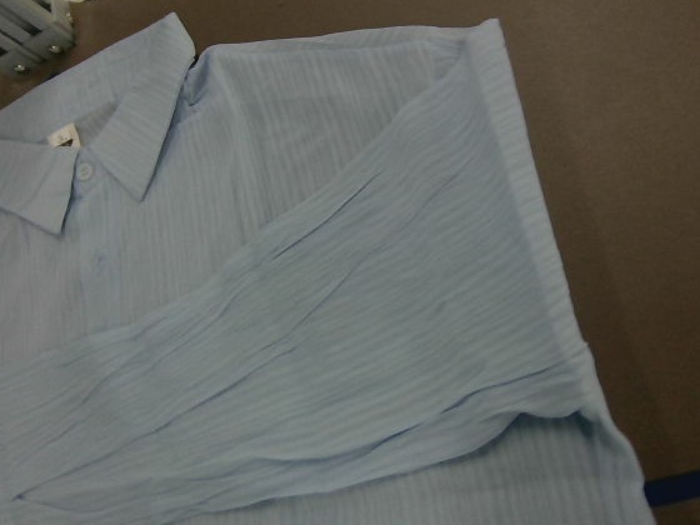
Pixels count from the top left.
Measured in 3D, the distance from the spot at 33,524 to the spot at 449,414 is 26.3cm.
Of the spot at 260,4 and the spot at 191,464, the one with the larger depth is the spot at 260,4.
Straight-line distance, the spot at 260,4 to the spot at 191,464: 28.3cm.
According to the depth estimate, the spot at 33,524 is 35.2cm from the camera.
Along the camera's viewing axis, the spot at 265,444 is 30.3cm out.
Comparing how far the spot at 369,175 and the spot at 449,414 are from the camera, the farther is the spot at 369,175.
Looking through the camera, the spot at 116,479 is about 33.5cm away.
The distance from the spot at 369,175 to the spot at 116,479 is 22.4cm.
